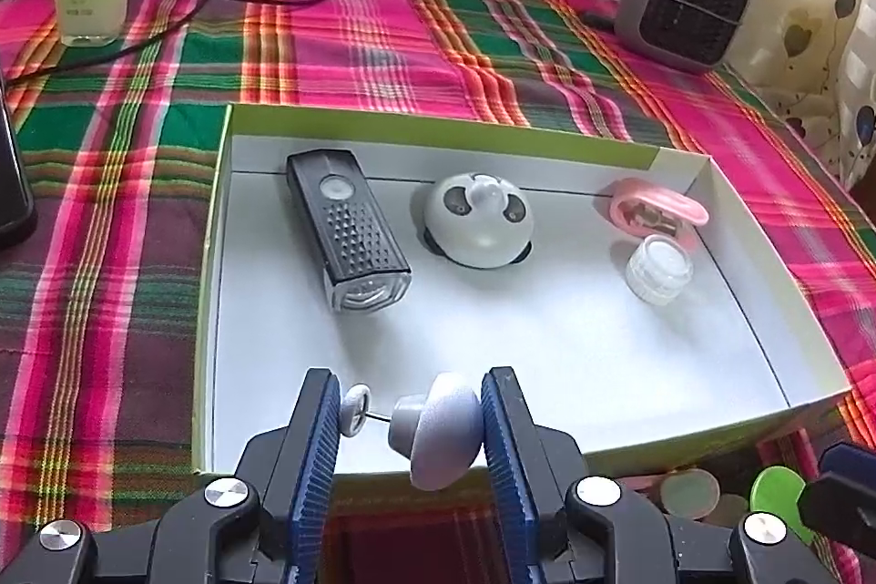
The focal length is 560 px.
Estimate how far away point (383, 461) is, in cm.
15.9
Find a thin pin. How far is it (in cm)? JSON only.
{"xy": [432, 430], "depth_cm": 10.7}
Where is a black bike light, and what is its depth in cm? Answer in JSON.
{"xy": [351, 230], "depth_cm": 18.9}
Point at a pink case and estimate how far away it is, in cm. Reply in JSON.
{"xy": [654, 206], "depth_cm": 24.3}
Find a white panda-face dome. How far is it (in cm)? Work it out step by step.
Location: (478, 224)
Opposite edges: (422, 221), (534, 221)
Span in the image = 534 − 422 = 112 px
Actual span ≈ 4.5 cm
Distance = focal length × actual span / span in the image = 560 × 4.5 / 112 = 22.5 cm
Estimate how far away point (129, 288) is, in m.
0.180
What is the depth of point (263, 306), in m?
0.186
